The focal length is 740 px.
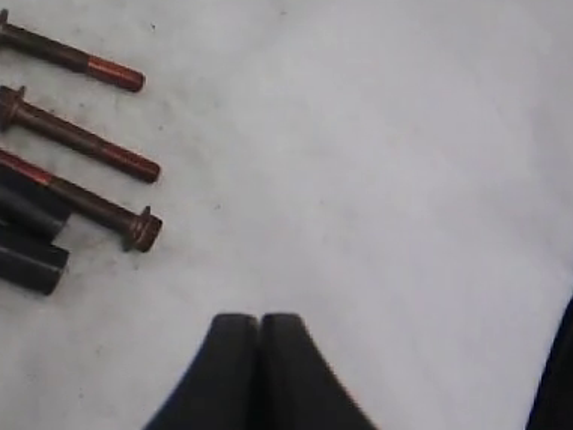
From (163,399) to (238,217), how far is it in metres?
0.088

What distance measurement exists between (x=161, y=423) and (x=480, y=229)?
1.126 ft

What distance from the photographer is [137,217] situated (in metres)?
0.293

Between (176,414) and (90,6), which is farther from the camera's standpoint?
(90,6)

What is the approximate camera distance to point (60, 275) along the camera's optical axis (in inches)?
10.42

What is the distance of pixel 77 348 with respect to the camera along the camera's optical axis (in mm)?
271

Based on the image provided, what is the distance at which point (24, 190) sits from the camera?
0.271 meters

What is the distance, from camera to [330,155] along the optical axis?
375mm

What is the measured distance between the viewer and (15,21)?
316 millimetres

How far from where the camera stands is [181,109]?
34.2 cm

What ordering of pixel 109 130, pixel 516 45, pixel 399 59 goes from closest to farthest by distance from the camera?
pixel 109 130, pixel 399 59, pixel 516 45

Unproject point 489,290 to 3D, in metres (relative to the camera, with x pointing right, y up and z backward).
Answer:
(0.103, -0.038, -0.390)

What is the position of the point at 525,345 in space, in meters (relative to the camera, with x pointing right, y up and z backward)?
(0.118, -0.064, -0.385)

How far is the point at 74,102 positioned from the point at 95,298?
8.8cm

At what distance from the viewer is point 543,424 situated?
1.200ft

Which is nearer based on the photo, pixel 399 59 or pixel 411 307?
pixel 411 307

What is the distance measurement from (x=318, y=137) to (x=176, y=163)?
0.083m
